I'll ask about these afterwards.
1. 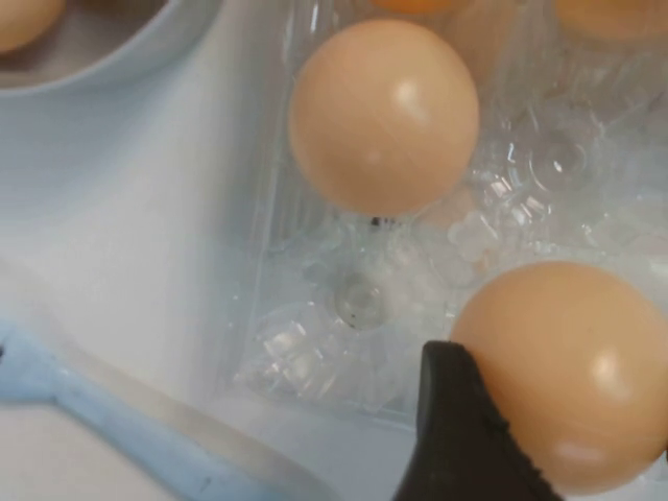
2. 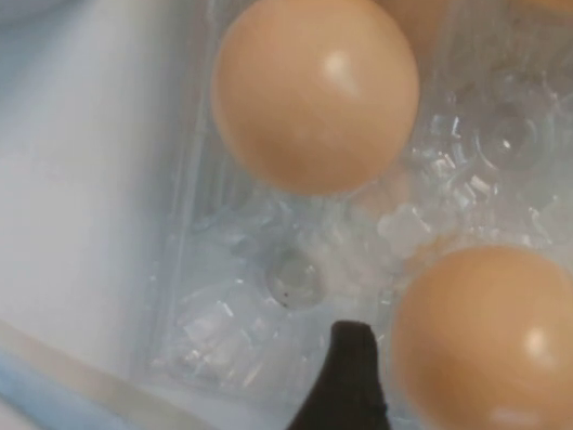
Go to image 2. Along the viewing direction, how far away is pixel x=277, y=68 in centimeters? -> 13.0cm
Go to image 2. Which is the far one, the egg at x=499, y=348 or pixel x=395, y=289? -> pixel x=395, y=289
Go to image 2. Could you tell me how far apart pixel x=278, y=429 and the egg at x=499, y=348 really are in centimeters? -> 9.2cm
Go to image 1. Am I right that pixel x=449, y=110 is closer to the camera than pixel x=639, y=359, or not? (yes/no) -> no
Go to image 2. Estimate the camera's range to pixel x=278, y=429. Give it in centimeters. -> 19.8cm
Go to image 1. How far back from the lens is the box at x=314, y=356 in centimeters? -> 20.3cm
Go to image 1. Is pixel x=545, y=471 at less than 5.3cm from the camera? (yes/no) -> no
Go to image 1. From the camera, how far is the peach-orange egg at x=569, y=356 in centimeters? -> 11.7cm
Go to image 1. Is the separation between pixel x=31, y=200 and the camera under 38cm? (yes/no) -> yes
